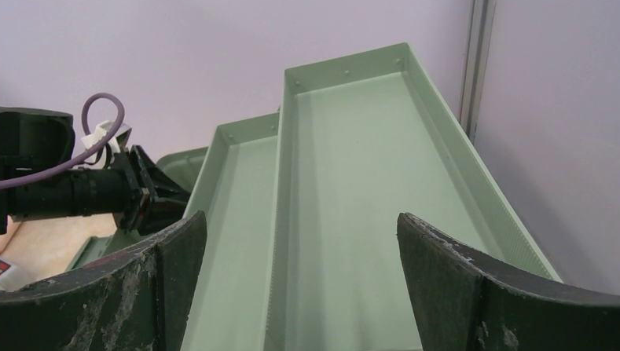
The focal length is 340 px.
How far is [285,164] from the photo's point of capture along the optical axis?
334 millimetres

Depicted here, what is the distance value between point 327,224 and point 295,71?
9.68 inches

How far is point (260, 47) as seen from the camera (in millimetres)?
652

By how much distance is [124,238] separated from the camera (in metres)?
0.456

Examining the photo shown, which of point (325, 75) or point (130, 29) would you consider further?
point (130, 29)

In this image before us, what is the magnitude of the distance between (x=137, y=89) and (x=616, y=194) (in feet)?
2.627

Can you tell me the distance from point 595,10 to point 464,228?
32.9cm

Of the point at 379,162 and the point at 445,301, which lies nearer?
the point at 445,301

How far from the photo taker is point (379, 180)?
323 millimetres

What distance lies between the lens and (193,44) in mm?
646

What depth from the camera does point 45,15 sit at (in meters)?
0.611

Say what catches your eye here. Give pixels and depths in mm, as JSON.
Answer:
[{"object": "trays", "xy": [354, 186], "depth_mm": 324}]

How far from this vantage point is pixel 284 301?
0.247m

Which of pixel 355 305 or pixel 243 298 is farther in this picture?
pixel 243 298

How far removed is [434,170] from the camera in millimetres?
318

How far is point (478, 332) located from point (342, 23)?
63.5 cm

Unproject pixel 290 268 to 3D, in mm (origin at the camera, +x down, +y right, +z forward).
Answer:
(74, -16, 269)

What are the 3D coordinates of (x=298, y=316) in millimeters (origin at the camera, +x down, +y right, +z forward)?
(101, -8, 244)
